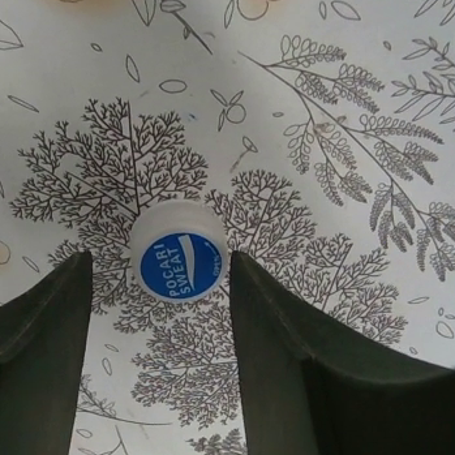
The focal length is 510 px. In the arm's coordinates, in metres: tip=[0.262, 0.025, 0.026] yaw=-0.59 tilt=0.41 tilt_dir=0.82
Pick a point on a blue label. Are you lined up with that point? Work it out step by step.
Blue label: at (183, 262)
Spot straight below the gripper: (159, 258)
Gap right in the picture ≈ 0.007 m
Gap up in the picture ≈ -0.001 m
Picture right, in the arm's axes = (cos(yaw), sin(yaw)) = (cos(-0.59), sin(-0.59)) = (0.831, -0.556)
Picture up, in the arm's axes = (-sin(yaw), cos(yaw)) = (0.556, 0.831)
Move = gap right · picture right + gap up · picture up = 0.007 · (0.831, -0.556) + (-0.001) · (0.556, 0.831) = (0.005, -0.005) m
Target = tip + move = (0.262, 0.025) + (0.005, -0.005) = (0.267, 0.020) m
Length of the move = √(0.005² + (-0.005)²) = 0.007 m
Lined up (within 0.02 m)? 0.007 < 0.02, so yes
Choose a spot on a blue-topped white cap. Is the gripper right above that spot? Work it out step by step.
Blue-topped white cap: at (177, 237)
Spot straight below the gripper: (159, 258)
Gap right in the picture ≈ 0.006 m
Gap up in the picture ≈ 0.008 m
Picture right, in the arm's axes = (cos(yaw), sin(yaw)) = (cos(-0.59), sin(-0.59)) = (0.831, -0.556)
Picture up, in the arm's axes = (-sin(yaw), cos(yaw)) = (0.556, 0.831)
Move = gap right · picture right + gap up · picture up = 0.006 · (0.831, -0.556) + 0.008 · (0.556, 0.831) = (0.009, 0.003) m
Target = tip + move = (0.262, 0.025) + (0.009, 0.003) = (0.271, 0.028) m
Length of the move = √(0.009² + 0.003²) = 0.009 m
Lined up (within 0.02 m)? 0.009 < 0.02, so yes
